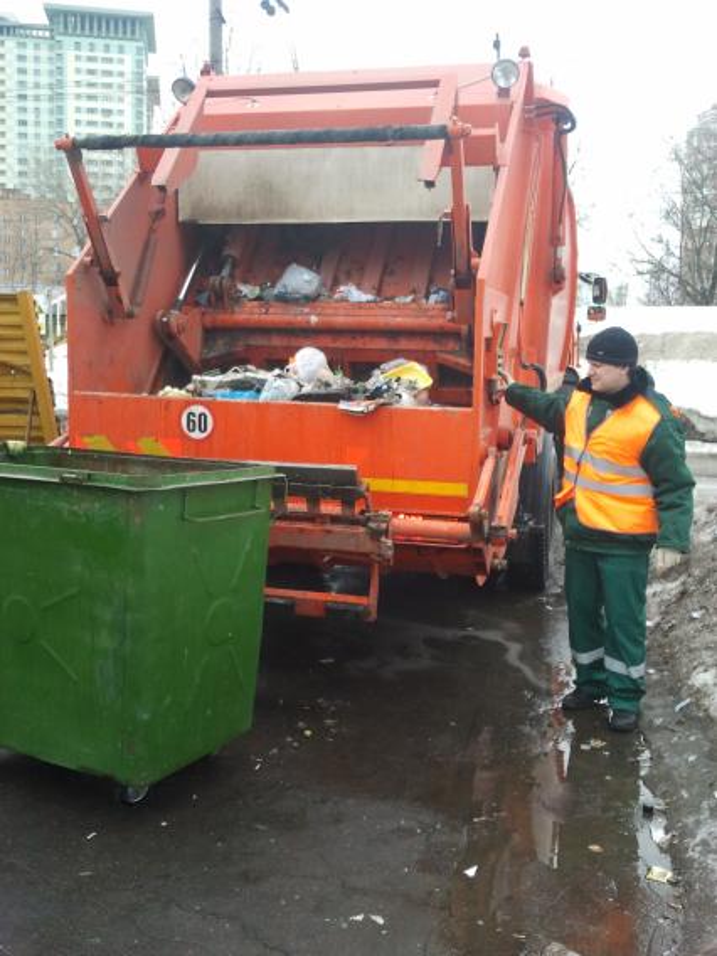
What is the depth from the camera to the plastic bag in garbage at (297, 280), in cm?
517.6
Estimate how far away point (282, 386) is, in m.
4.238
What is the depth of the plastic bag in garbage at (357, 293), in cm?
513.3
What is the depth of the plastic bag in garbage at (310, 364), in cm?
443.0
